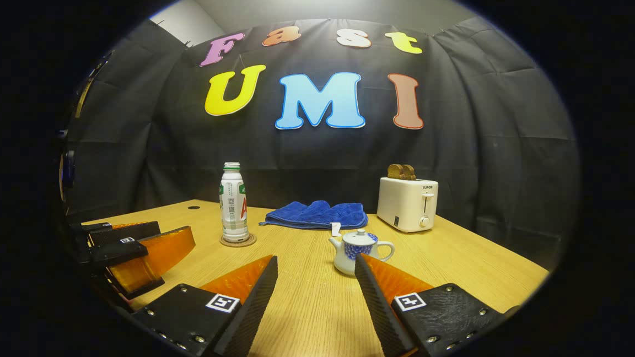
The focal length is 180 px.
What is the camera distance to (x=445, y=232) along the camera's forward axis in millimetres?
397

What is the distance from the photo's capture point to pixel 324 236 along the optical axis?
445 millimetres

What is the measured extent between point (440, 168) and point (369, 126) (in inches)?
15.07

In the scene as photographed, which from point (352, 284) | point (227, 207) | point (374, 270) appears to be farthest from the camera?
point (227, 207)

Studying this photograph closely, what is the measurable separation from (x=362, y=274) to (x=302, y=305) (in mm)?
134

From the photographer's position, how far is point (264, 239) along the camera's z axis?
1.331 ft

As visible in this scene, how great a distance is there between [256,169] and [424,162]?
727 mm

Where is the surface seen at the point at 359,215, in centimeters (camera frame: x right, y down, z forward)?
(13.6, 13.4, 54.0)

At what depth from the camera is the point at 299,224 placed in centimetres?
51.0

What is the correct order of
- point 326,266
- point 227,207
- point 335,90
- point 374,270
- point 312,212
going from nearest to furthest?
point 374,270 → point 326,266 → point 227,207 → point 312,212 → point 335,90

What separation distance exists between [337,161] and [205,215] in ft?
1.848

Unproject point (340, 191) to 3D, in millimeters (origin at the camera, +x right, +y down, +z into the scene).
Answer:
(93, 61, 692)

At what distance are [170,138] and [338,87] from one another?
0.923m

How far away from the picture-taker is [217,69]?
0.688m

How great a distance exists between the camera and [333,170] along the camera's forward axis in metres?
0.686

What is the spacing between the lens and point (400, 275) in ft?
0.311

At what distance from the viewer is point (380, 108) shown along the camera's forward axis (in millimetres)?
657

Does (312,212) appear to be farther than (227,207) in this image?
Yes

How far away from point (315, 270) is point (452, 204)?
663 millimetres

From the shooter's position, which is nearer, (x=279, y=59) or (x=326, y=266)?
(x=326, y=266)

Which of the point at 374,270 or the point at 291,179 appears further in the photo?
the point at 291,179

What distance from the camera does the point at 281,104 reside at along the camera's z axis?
68.6 cm

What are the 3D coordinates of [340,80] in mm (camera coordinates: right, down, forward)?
(107, -497, 666)
